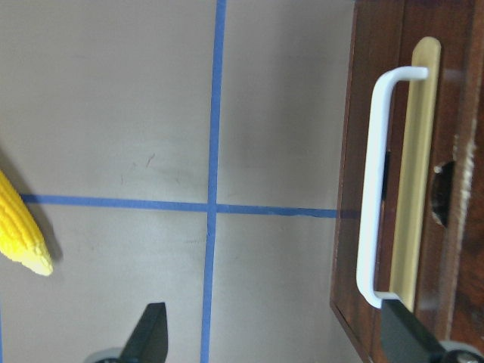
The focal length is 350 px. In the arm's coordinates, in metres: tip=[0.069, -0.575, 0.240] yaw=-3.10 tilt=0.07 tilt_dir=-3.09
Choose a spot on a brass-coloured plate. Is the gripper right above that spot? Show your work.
Brass-coloured plate: at (422, 91)
Going straight down, the gripper lands at: (241, 209)
Gap right in the image ≈ 0.114 m
Gap up in the image ≈ 0.107 m
Image right, in the arm's axes = (cos(yaw), sin(yaw)) = (cos(-3.10), sin(-3.10)) = (-0.999, -0.042)
Image up, in the arm's axes = (-sin(yaw), cos(yaw)) = (0.042, -0.999)
Move = gap right × image right + gap up × image up = 0.114 × (-0.999, -0.042) + 0.107 × (0.042, -0.999) = (-0.109, -0.112) m
Goal = tip + move = (0.069, -0.575) + (-0.109, -0.112) = (-0.040, -0.687) m
Distance to move = √((-0.109)² + (-0.112)²) = 0.156 m
Lined up (within 0.02 m)? 0.156 ≥ 0.02, so no
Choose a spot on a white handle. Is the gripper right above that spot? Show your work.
White handle: at (404, 73)
Going straight down, the gripper lands at: (241, 209)
Gap right in the image ≈ 0.100 m
Gap up in the image ≈ 0.118 m
Image right, in the arm's axes = (cos(yaw), sin(yaw)) = (cos(-3.10), sin(-3.10)) = (-0.999, -0.042)
Image up, in the arm's axes = (-sin(yaw), cos(yaw)) = (0.042, -0.999)
Move = gap right × image right + gap up × image up = 0.100 × (-0.999, -0.042) + 0.118 × (0.042, -0.999) = (-0.095, -0.122) m
Goal = tip + move = (0.069, -0.575) + (-0.095, -0.122) = (-0.026, -0.697) m
Distance to move = √((-0.095)² + (-0.122)²) = 0.155 m
Lined up (within 0.02 m)? 0.155 ≥ 0.02, so no
